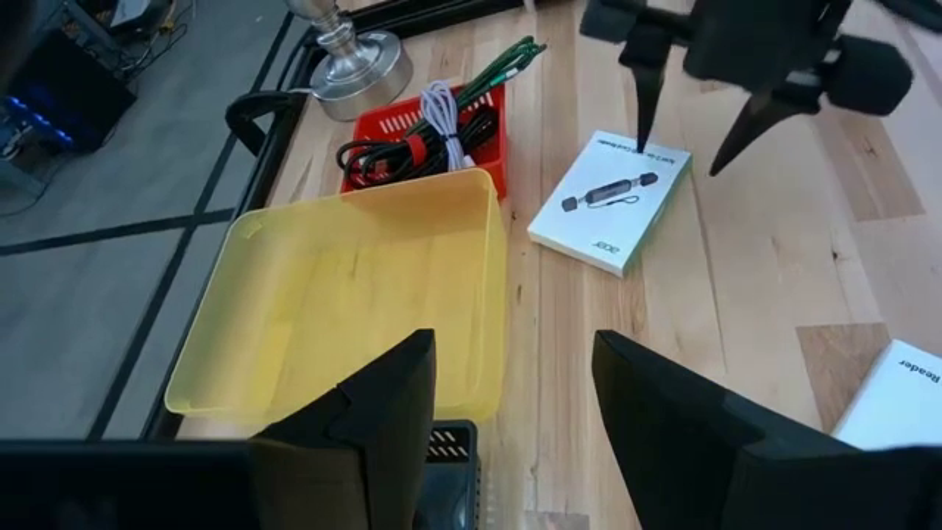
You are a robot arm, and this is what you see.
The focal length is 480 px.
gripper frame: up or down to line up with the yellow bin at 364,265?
down

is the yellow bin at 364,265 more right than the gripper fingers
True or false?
false

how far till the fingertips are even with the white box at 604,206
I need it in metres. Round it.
approx. 0.27 metres

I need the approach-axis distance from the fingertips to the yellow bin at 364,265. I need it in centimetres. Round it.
approx. 33 centimetres

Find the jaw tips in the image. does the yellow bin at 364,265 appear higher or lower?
higher

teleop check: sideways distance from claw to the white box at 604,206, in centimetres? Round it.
right 9 centimetres

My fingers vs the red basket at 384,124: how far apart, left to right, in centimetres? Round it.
left 10 centimetres

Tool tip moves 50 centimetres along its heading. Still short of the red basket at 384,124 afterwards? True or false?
false

